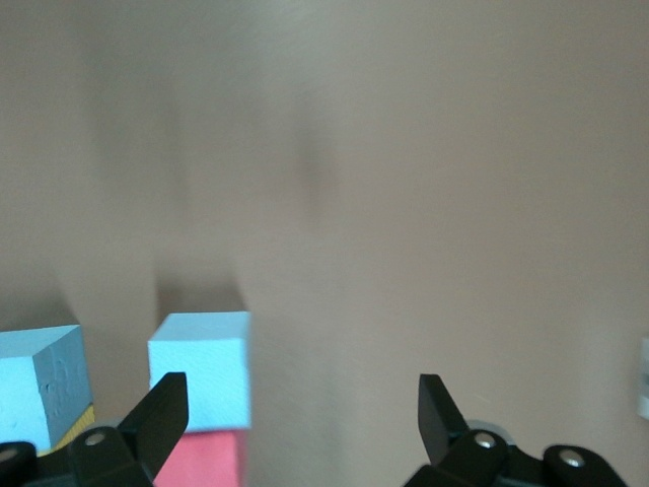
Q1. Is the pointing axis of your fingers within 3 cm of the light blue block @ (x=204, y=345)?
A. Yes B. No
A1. B.

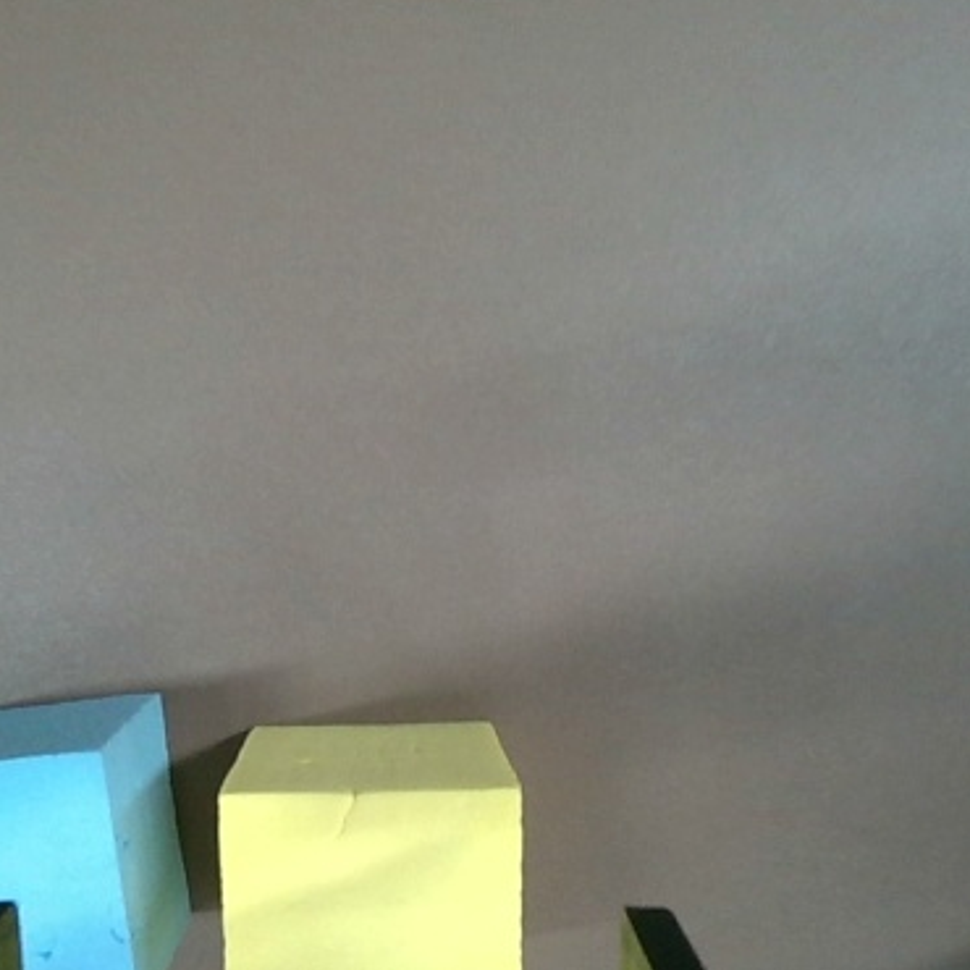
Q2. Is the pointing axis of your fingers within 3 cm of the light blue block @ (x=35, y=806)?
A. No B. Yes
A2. A.

